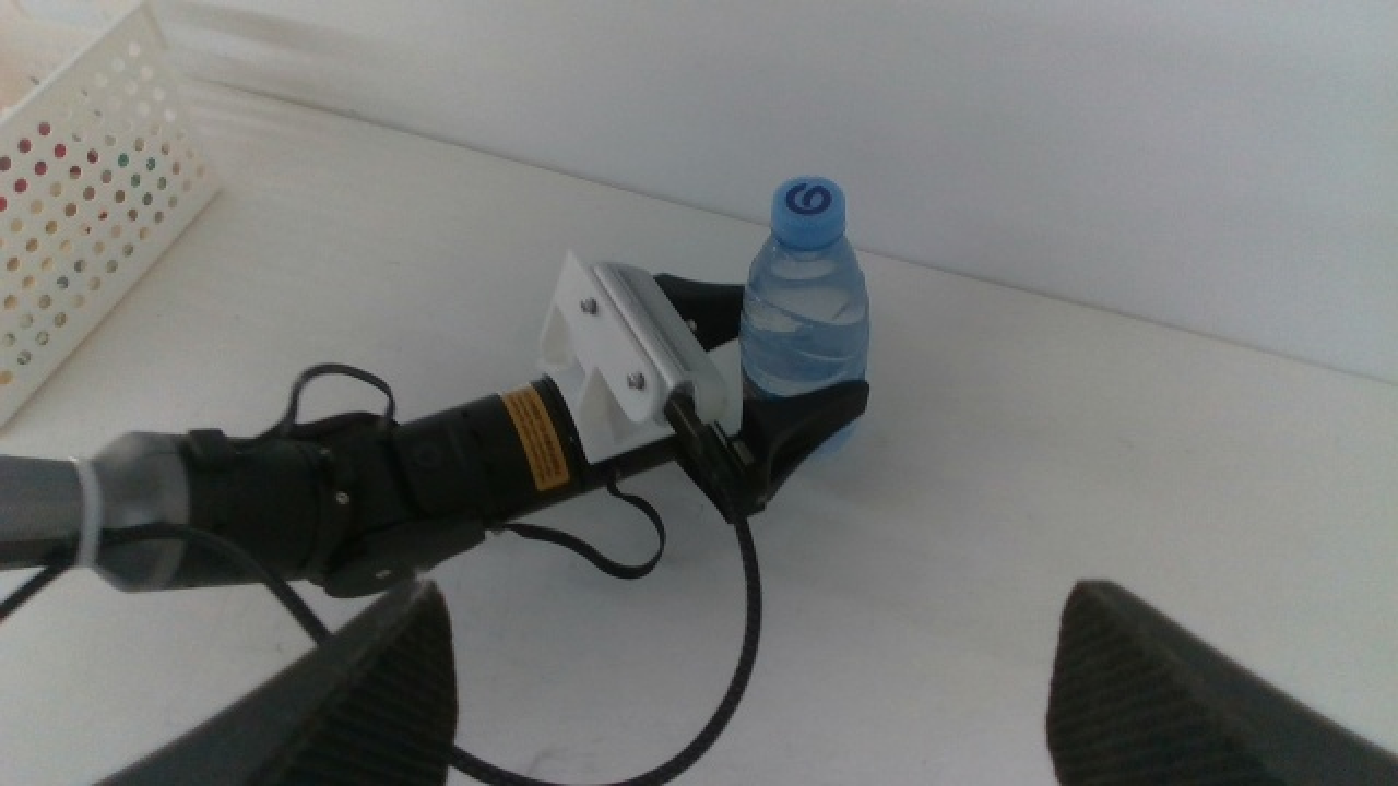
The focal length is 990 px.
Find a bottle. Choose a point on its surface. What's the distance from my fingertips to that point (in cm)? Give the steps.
Where the fingertips would meet: pixel (754, 655), depth ≈ 11.9 cm
Bottle: pixel (802, 335), depth ≈ 44.5 cm
Forward = object depth − fingertip depth = 44.5 − 11.9 = 32.6 cm
Right of the fingertips ≈ 4.0 cm
Down from the fingertips ≈ -5.7 cm
Total distance = √(forward² + right² + down²) = √(32.6² + 4.0² + (-5.7)²) = 33.3 cm
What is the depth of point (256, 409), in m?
0.574
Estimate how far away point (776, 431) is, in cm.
41.5
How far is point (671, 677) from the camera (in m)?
0.470
